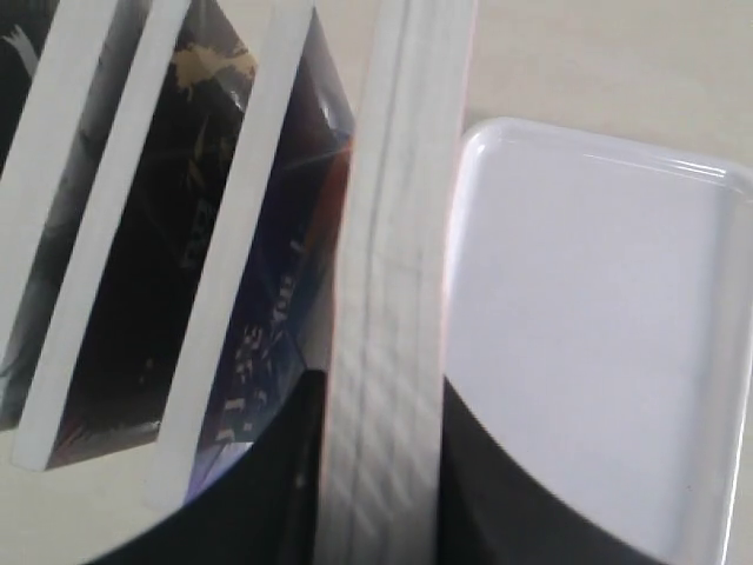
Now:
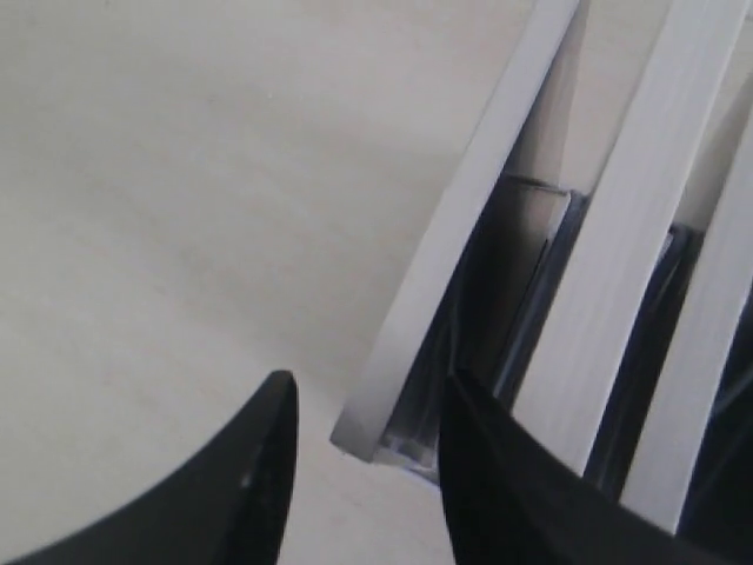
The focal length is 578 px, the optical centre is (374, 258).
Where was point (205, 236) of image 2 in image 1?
out of view
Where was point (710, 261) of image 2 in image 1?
[93, 210]
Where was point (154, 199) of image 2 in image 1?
out of view
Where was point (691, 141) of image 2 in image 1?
[73, 112]
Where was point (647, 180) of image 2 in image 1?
[40, 150]
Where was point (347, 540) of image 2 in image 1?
[99, 465]
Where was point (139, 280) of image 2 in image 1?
out of view
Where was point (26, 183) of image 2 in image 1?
out of view
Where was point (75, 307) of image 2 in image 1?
out of view
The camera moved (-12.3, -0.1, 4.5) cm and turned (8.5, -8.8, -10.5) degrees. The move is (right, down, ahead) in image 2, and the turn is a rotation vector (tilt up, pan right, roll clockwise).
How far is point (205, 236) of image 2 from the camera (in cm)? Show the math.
In image 1: out of view, so can't triangulate
Depth ~ 39.4 cm
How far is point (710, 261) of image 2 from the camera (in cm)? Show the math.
In image 1: (93, 210)
Lens distortion: small
With the camera's turn undone = (93, 210) rotated by (-8.5, 8.8, 10.5) degrees = (202, 256)
Shift in x = 202 - 710 = -508 px
Pixels from centre = 202 - 374 = -172 px
Depth = (focal length * move right - pixels from centre * move ahead) / shift = (578 * (-12.3) - (-172) * 4.5) / (-508) = (-7109.4 - (-774)) / (-508) = -6335.4 / (-508) = 12.5 cm
